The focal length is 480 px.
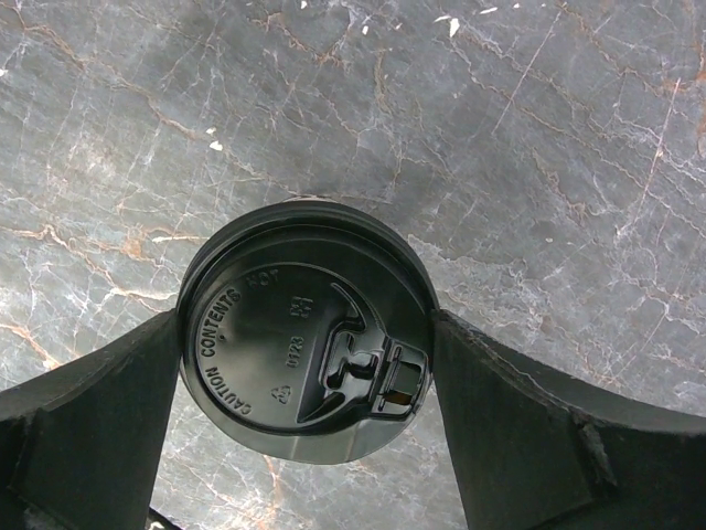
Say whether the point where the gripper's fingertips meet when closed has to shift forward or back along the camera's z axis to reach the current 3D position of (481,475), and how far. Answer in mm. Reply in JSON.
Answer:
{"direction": "back", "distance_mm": 42}

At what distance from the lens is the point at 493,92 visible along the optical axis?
0.245 m

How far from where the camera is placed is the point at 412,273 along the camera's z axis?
0.149m

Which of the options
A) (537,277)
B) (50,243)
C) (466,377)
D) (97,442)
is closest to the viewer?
(97,442)

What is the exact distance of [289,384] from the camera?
0.499 ft

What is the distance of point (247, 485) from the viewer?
0.307 metres

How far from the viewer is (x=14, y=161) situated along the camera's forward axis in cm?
23.1

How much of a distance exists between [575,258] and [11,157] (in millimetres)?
308

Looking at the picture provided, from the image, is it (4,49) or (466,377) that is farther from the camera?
(4,49)

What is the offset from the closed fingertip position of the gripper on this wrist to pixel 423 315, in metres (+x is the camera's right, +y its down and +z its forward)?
(0.037, -0.002, 0.001)

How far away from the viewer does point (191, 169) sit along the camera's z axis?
24.1cm

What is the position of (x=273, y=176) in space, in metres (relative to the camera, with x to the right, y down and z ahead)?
(-0.042, -0.046, 0.247)

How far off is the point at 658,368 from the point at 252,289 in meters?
0.276

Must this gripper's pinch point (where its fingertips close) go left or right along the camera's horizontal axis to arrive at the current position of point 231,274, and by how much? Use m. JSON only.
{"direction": "left", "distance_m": 0.021}

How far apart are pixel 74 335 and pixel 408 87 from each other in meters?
0.231

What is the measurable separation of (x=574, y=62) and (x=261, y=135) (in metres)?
0.158

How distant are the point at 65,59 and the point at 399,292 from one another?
0.202 m

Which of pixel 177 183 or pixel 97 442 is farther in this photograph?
pixel 177 183

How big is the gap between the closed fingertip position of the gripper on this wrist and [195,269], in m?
0.037

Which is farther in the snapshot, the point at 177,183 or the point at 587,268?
the point at 587,268

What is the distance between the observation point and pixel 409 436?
30.6 centimetres

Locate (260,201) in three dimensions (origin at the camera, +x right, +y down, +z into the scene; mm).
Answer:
(-49, -34, 250)

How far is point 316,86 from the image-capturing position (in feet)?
0.771

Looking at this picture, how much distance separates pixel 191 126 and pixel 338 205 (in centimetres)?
12.7

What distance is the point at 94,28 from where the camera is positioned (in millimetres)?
216

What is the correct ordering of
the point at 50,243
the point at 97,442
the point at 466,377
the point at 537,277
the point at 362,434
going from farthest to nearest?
the point at 537,277, the point at 50,243, the point at 362,434, the point at 466,377, the point at 97,442

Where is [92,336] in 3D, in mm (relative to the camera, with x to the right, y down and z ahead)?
(-153, 42, 265)
